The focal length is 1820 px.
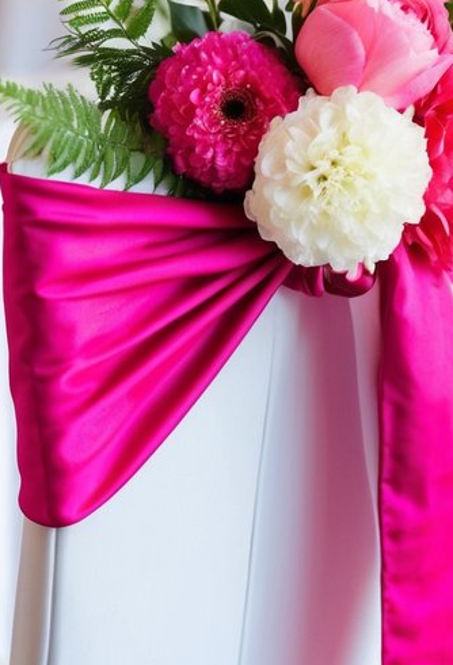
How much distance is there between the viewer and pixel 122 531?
104cm

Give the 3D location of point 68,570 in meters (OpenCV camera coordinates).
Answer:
(-0.09, 0.13, 1.03)

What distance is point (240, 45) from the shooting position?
1.01 meters

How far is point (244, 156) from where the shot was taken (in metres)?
1.00

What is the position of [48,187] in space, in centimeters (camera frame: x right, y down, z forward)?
(-9, -8, 94)

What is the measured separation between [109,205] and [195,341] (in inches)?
4.3

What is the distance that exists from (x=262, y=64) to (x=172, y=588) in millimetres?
308

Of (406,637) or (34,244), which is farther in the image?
(406,637)

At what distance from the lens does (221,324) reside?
3.41 feet

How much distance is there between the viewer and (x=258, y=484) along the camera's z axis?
109 centimetres

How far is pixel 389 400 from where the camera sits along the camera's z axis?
1075mm

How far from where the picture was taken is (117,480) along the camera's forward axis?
101 centimetres

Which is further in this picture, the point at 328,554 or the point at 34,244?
the point at 328,554

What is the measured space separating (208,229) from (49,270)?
0.11 m

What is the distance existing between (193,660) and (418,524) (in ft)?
0.52

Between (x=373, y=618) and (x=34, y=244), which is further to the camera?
(x=373, y=618)

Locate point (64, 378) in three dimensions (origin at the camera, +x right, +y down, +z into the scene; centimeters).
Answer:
(-9, 2, 98)

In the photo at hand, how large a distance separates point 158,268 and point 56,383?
8cm

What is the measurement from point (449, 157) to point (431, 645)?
31 centimetres

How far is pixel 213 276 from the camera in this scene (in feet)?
3.39

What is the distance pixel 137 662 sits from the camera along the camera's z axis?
3.54 ft
